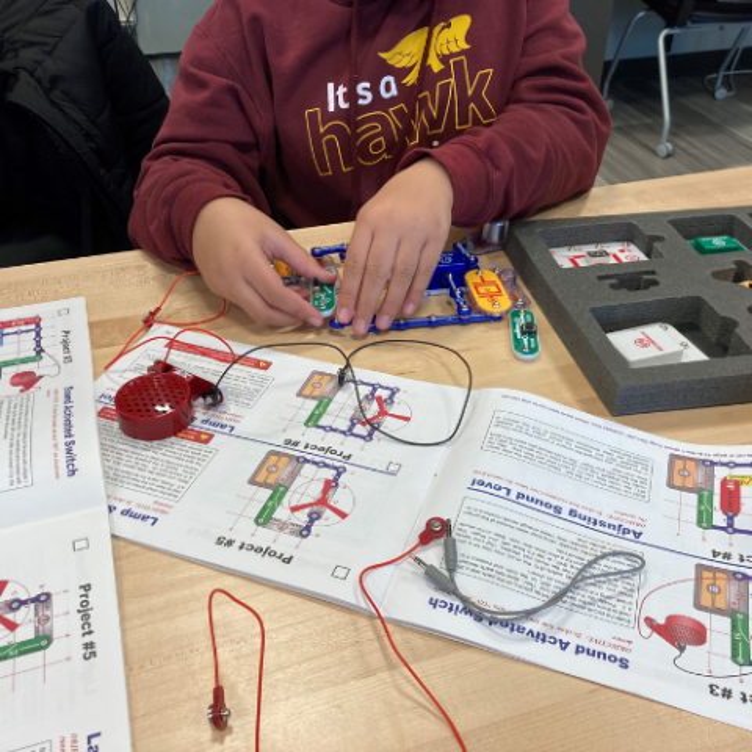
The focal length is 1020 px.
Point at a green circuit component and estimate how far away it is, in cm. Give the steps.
Position in the image: (716, 245)
Edge pixels: (690, 243), (744, 248)
Apparent size = √((744 - 690)² + (248 - 243)²) = 54 px
True size ≈ 4.2 cm
Depth = focal length × true size / apparent size = 1020 × 4.2 / 54 = 79.3 cm
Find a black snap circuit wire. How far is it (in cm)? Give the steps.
Position in the image: (356, 381)
Edge pixels: (246, 350), (469, 400)
Apparent size = √((469 - 246)² + (400 - 350)²) = 229 px
True size ≈ 15.4 cm
Depth = focal length × true size / apparent size = 1020 × 15.4 / 229 = 68.6 cm
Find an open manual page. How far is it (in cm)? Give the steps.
Position in the image: (278, 467)
Edge pixels: (102, 455), (431, 477)
Apparent size = √((431 - 102)² + (477 - 455)²) = 330 px
True size ≈ 19.8 cm
Depth = focal length × true size / apparent size = 1020 × 19.8 / 330 = 61.2 cm
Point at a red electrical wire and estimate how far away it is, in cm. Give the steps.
Position in the image: (168, 323)
Edge pixels: (105, 365), (224, 298)
Apparent size = √((224 - 105)² + (365 - 298)²) = 137 px
True size ≈ 9.9 cm
Depth = focal length × true size / apparent size = 1020 × 9.9 / 137 = 73.7 cm
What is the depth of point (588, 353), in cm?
67.4
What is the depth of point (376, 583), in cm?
55.2
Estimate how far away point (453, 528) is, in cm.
57.2
